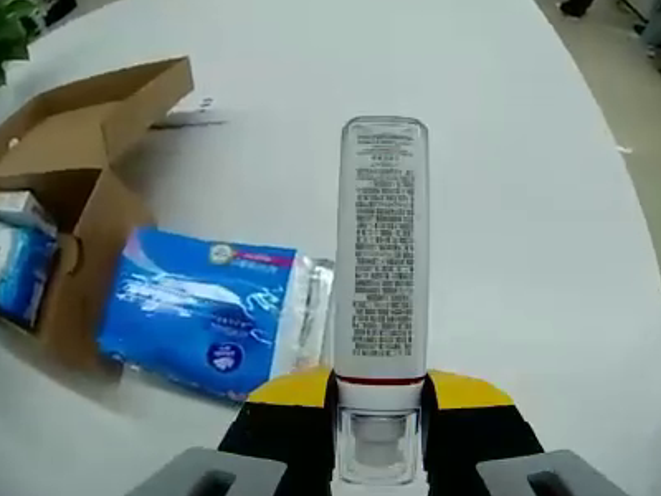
Give me the direct distance from the white tube at (380, 243) to the blue soft pack at (202, 310).
(A) 20.8 centimeters (B) 13.6 centimeters
B
For this image, determine the depth of the white tube at (380, 243).
(A) 9.5 centimeters (B) 4.8 centimeters (C) 2.4 centimeters
A
For this image, determine the depth of the blue soft pack at (202, 310).
(A) 9.6 centimeters (B) 19.2 centimeters
B
Distance of the spot at pixel (435, 161) from the lens?
(A) 43.8 centimeters (B) 30.3 centimeters
B
Is the spot at pixel (159, 369) at less than 40 centimeters from the camera?
(A) No (B) Yes
B
how far away is the spot at pixel (603, 410) from the camera in this shot
(A) 18.5 centimeters (B) 8.7 centimeters
A
How far away from the viewer does the white table at (508, 144) sit?
(A) 30.3 centimeters (B) 62.1 centimeters (C) 127.2 centimeters (D) 14.8 centimeters
A
